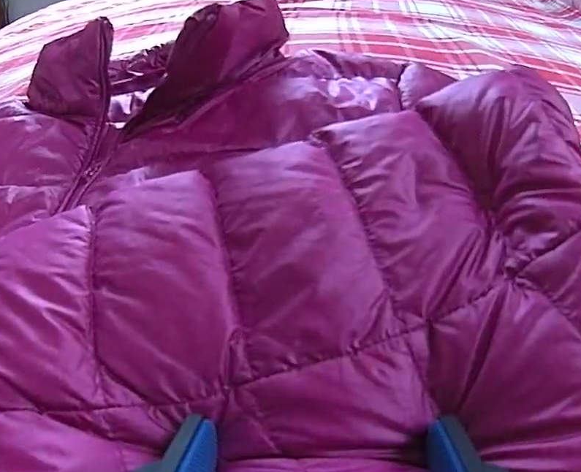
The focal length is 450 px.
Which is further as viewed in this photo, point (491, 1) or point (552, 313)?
point (491, 1)

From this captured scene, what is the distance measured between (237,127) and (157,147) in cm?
4.1

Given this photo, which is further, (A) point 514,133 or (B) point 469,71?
(B) point 469,71

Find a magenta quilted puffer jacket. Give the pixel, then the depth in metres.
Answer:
(198, 267), 0.133 metres

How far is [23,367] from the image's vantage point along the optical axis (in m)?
0.110

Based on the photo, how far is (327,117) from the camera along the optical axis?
7.88 inches

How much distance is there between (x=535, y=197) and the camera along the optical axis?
0.436ft

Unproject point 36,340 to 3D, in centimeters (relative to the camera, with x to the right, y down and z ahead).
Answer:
(-7.6, 2.8, 11.5)

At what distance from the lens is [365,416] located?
10.1cm

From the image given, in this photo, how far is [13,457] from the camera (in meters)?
0.091

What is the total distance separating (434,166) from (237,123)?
0.329ft

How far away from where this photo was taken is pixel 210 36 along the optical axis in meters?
0.202

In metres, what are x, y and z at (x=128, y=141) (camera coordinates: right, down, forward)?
(-0.084, -0.052, 0.223)

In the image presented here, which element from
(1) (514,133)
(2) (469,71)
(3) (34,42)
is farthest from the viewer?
(3) (34,42)

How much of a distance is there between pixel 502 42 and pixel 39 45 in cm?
64.6

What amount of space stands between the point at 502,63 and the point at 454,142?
0.933 feet

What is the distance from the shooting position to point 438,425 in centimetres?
9.4

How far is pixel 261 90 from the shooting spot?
224 mm
